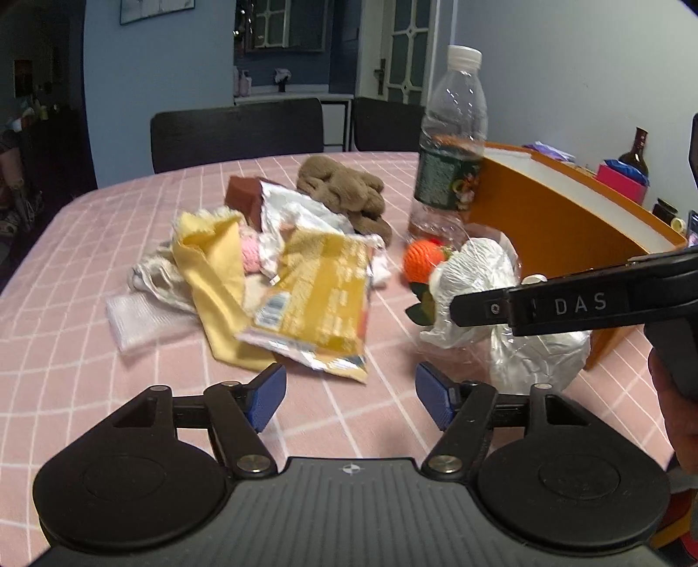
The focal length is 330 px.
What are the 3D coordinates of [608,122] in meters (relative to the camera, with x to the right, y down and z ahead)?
(0.686, -0.449, 0.578)

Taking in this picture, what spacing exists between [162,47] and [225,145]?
132.8 cm

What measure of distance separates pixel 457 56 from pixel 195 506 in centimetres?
32.7

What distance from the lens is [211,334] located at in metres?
0.226

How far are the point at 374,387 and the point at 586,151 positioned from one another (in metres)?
0.920

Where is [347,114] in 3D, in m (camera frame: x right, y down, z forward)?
(-0.019, -1.144, 1.897)

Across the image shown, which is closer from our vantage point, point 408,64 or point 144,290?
point 144,290

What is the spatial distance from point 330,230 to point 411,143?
0.652 m

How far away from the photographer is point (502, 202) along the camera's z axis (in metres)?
0.284

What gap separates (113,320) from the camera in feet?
0.719

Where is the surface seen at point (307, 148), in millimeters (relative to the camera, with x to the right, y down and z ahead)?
(-100, -329, 698)

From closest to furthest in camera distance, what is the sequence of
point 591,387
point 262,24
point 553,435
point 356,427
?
1. point 553,435
2. point 356,427
3. point 591,387
4. point 262,24

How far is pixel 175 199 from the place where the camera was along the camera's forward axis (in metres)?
0.454

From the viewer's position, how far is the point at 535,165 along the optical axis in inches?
16.77

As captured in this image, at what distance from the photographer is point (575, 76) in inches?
24.09

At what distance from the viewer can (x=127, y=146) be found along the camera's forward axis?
1.400m

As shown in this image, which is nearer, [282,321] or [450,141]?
[282,321]

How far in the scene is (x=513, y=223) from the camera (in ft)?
0.917

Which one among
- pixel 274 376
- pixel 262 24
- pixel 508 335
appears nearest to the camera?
pixel 274 376

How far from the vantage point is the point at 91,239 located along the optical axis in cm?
34.7

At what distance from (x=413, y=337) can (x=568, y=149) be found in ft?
2.911

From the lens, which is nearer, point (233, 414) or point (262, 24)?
point (233, 414)

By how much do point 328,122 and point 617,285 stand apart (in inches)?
83.26
